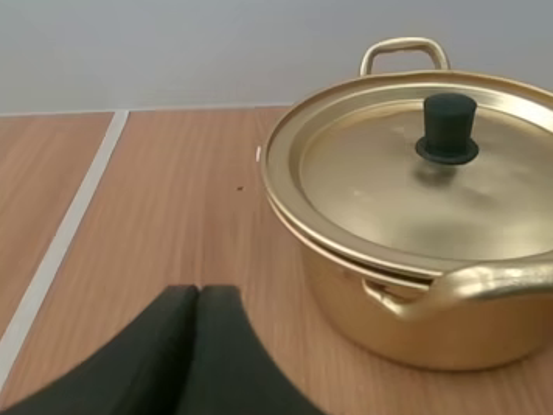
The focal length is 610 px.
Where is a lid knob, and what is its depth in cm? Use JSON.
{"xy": [449, 114], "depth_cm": 25.8}
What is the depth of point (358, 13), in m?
0.453
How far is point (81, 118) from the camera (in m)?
0.498
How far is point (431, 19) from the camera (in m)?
0.453
